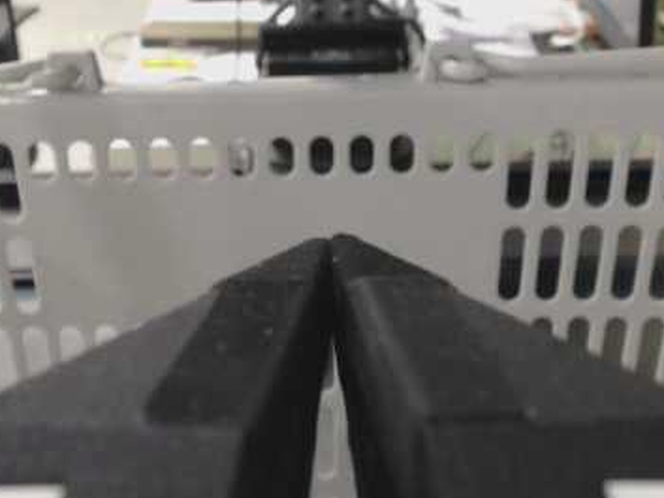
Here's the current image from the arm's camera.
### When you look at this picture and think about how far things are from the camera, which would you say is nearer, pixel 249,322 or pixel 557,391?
It looks like pixel 557,391 is nearer.

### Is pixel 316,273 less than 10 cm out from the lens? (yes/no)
No

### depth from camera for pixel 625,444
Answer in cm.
Around 8.2 cm.

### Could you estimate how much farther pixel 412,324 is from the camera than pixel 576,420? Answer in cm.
2.6 cm, approximately.

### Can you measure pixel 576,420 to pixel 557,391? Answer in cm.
approx 0.6 cm

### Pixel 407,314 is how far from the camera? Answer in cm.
11.6 cm from the camera.

